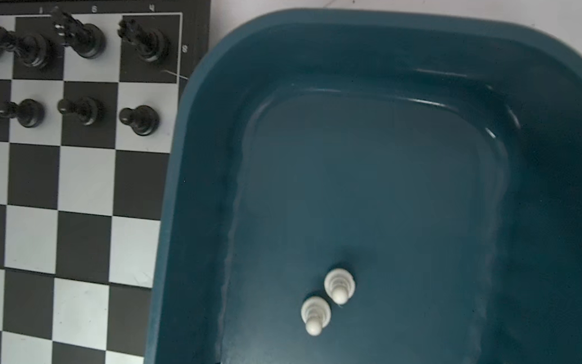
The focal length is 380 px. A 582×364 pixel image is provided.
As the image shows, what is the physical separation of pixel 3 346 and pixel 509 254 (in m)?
0.289

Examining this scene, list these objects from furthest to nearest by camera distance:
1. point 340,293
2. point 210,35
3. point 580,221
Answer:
1. point 210,35
2. point 340,293
3. point 580,221

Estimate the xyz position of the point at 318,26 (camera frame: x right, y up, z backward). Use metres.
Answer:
(0.010, 0.057, -0.148)

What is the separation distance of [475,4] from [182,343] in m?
0.217

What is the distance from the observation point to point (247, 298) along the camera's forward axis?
21.6 centimetres

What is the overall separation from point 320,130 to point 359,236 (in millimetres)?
58

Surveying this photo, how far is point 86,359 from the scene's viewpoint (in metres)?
0.211

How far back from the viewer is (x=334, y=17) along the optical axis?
0.145m

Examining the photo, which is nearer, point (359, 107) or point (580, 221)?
point (580, 221)

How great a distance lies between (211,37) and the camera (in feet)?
0.715

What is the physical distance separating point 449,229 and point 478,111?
0.057m

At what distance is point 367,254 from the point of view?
8.20 inches

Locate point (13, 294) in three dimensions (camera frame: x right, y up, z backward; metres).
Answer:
(-0.169, -0.064, -0.215)

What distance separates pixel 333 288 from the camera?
200 millimetres

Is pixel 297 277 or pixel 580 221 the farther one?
pixel 297 277

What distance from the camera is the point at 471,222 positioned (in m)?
0.202

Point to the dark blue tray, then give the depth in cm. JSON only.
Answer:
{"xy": [401, 45], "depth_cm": 15.6}

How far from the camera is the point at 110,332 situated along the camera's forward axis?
20.9 centimetres
